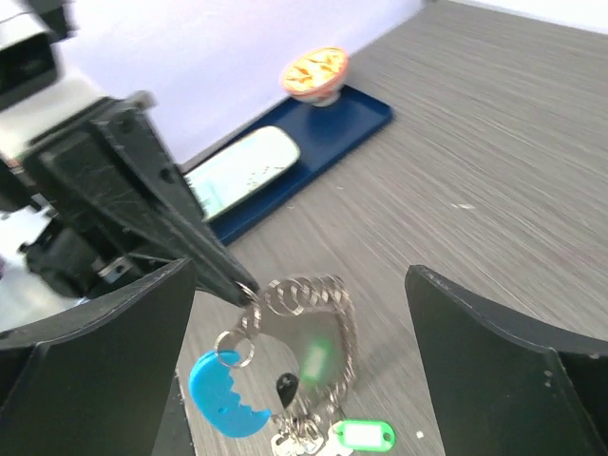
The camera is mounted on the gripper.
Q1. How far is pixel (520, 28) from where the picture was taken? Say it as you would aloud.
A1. fifty-seven centimetres

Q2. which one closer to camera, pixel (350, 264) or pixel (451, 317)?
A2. pixel (451, 317)

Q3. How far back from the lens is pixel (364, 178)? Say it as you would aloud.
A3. fifty centimetres

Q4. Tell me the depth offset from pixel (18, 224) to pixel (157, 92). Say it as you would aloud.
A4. twenty-eight centimetres

